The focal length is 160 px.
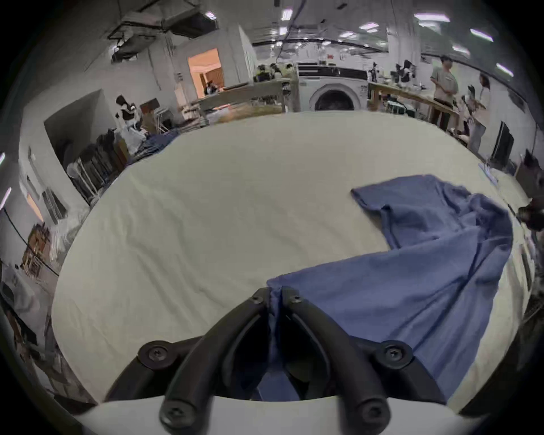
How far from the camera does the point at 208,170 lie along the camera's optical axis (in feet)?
1.238

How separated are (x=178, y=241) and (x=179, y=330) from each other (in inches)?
5.45

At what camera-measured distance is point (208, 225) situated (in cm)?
24.8

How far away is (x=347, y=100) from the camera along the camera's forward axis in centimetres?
100.0

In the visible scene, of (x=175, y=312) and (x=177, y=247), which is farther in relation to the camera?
(x=177, y=247)

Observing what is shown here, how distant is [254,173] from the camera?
33.3 cm

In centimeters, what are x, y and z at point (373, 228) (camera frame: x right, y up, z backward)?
(14.8, -1.6, -20.5)

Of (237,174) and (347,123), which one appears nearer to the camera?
(237,174)

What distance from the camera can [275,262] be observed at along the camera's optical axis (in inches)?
7.69

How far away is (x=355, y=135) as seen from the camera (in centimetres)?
43.9

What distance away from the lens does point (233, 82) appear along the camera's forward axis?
4.136 metres

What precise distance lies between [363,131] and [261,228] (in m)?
0.522

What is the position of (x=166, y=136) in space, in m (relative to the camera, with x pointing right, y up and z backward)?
(-0.604, 0.468, -0.715)

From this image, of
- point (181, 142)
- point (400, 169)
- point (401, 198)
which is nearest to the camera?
point (401, 198)

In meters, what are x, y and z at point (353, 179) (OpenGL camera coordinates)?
(0.158, 0.076, -0.284)

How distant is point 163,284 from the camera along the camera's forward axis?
186mm

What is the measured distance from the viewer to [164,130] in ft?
10.640

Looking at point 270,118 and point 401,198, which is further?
point 270,118

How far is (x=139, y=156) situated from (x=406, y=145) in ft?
3.760

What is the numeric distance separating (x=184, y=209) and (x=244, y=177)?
0.140 meters

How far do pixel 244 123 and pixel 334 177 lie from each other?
593 mm

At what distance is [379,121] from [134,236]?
998 mm

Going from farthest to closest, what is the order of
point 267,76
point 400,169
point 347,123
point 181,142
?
point 267,76 → point 181,142 → point 347,123 → point 400,169
